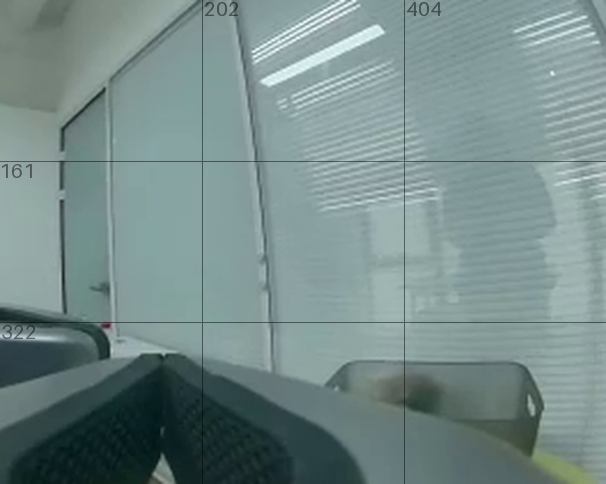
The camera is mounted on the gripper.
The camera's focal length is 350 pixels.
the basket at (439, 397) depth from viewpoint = 78 cm
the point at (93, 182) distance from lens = 197 cm
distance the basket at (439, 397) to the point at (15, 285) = 265 cm
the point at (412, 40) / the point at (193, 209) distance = 102 cm
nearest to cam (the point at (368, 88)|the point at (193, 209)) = the point at (368, 88)
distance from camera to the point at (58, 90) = 229 cm
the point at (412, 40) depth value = 95 cm
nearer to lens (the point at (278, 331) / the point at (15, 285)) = the point at (278, 331)
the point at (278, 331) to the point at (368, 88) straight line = 84 cm
